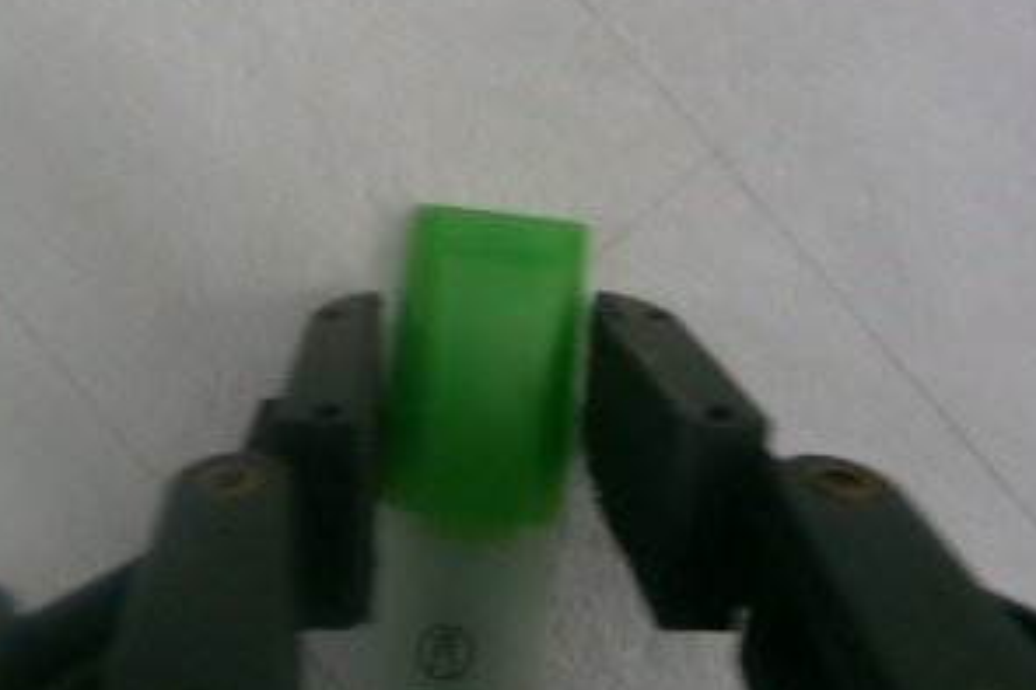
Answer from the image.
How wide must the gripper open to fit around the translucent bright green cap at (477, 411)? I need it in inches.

0.8 in.

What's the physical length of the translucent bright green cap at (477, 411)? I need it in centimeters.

3.5 cm.

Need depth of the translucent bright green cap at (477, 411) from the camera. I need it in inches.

3.3 in.

